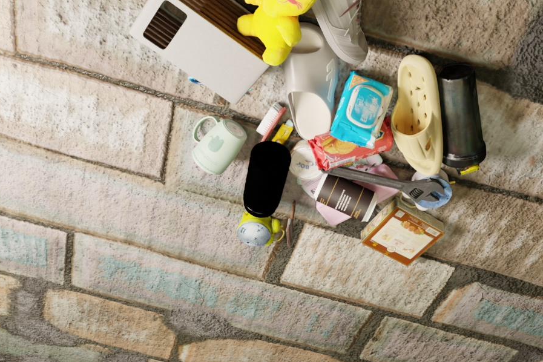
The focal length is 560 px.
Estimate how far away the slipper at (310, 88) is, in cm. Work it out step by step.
Opposite edges: (310, 23), (310, 139)
Real size across the line of sight ≈ 22.9 cm
Size in pixels = 139 - 23 = 116 px
Distance from the camera = focal length * real size / size in pixels = 560 * 22.9 / 116 = 110.6 cm
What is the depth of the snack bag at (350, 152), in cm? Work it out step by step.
Opposite edges: (313, 155), (392, 134)
Real size across the line of sight ≈ 16.8 cm
Size in pixels = sqrt((392 - 313)^2 + (155 - 134)^2) = 82 px
Distance from the camera = focal length * real size / size in pixels = 560 * 16.8 / 82 = 114.7 cm
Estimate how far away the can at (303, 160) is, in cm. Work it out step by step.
Opposite edges: (305, 139), (305, 180)
Real size across the line of sight ≈ 8.8 cm
Size in pixels = 180 - 139 = 41 px
Distance from the camera = focal length * real size / size in pixels = 560 * 8.8 / 41 = 120.2 cm
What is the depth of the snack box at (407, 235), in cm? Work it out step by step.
Opposite edges: (360, 237), (444, 225)
Real size across the line of sight ≈ 20.1 cm
Size in pixels = sqrt((444 - 360)^2 + (237 - 225)^2) = 85 px
Distance from the camera = focal length * real size / size in pixels = 560 * 20.1 / 85 = 132.4 cm
